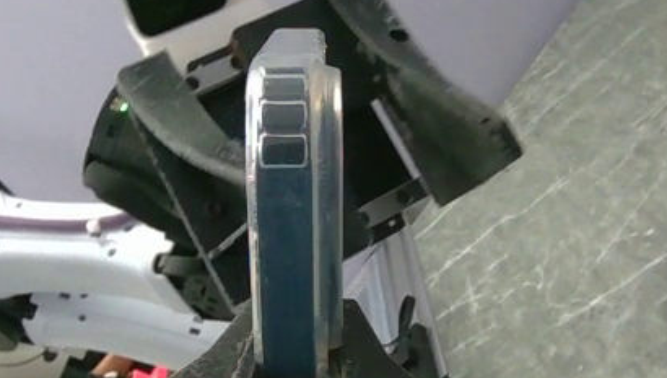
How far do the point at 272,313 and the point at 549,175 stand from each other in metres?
0.55

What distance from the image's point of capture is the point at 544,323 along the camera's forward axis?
1.722 ft

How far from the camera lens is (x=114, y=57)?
764 mm

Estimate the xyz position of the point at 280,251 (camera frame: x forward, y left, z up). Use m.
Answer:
(0.098, 0.007, -0.009)

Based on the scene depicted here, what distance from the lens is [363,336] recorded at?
114mm

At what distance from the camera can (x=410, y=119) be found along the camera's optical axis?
0.25 meters

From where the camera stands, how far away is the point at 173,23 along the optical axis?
29.3 cm

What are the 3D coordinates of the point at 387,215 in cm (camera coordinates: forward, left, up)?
(27.7, -2.1, -1.1)

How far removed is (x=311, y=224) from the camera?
9.8cm

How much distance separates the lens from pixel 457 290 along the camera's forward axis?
2.164 ft

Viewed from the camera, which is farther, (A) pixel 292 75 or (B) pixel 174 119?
(B) pixel 174 119

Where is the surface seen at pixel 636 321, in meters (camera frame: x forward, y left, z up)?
(0.444, -0.193, -0.084)

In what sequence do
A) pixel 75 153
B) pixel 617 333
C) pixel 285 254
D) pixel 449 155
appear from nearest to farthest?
1. pixel 285 254
2. pixel 449 155
3. pixel 617 333
4. pixel 75 153

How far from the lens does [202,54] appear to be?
287 millimetres

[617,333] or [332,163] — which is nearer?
[332,163]

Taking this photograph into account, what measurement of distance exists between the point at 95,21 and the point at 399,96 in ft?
1.90

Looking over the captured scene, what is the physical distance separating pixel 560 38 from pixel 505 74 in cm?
7.5

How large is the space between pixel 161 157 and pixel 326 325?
0.17m

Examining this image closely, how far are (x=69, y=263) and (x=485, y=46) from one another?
48.9 centimetres

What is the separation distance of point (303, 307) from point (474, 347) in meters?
0.52

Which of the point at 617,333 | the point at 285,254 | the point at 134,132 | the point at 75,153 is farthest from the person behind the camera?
the point at 75,153

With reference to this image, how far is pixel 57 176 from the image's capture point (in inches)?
32.80

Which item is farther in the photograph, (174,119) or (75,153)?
(75,153)
